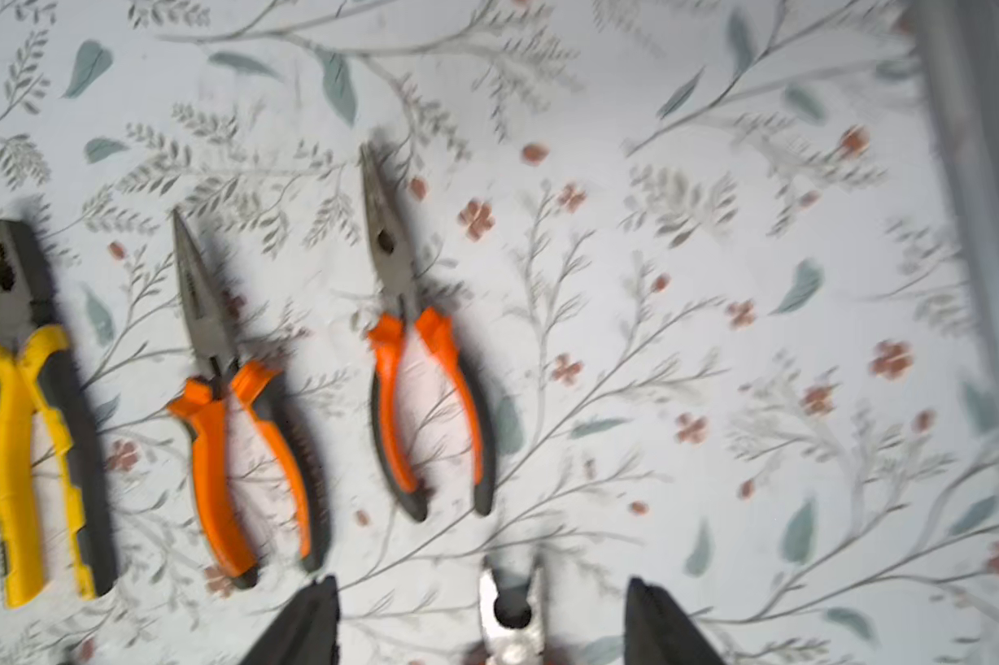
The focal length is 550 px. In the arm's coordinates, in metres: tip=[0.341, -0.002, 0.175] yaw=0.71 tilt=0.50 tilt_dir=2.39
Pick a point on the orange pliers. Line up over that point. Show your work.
Orange pliers: at (390, 233)
Going straight down, the gripper lands at: (512, 429)
Gap right in the image ≈ -0.055 m
Gap up in the image ≈ 0.084 m
Image right, in the arm's axes = (cos(yaw), sin(yaw)) = (cos(0.71), sin(0.71)) = (0.758, 0.652)
Image up, in the arm's axes = (-sin(yaw), cos(yaw)) = (-0.652, 0.758)
Move = gap right * image right + gap up * image up = -0.055 * (0.758, 0.652) + 0.084 * (-0.652, 0.758) = (-0.096, 0.028) m
New position = tip + move = (0.341, -0.002) + (-0.096, 0.028) = (0.245, 0.026) m
Distance to move = sqrt((-0.096)^2 + 0.028^2) = 0.100 m
Lined up before the move (within 0.02 m)? 0.100 >= 0.02, so no
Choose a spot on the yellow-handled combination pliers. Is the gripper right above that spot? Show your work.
Yellow-handled combination pliers: at (32, 365)
Going straight down, the gripper lands at: (512, 429)
Gap right in the image ≈ -0.226 m
Gap up in the image ≈ 0.027 m
Image right, in the arm's axes = (cos(yaw), sin(yaw)) = (cos(0.71), sin(0.71)) = (0.758, 0.652)
Image up, in the arm's axes = (-sin(yaw), cos(yaw)) = (-0.652, 0.758)
Move = gap right * image right + gap up * image up = -0.226 * (0.758, 0.652) + 0.027 * (-0.652, 0.758) = (-0.189, -0.127) m
New position = tip + move = (0.341, -0.002) + (-0.189, -0.127) = (0.152, -0.129) m
Distance to move = sqrt((-0.189)^2 + (-0.127)^2) = 0.228 m
Lined up (within 0.02 m)? 0.228 >= 0.02, so no
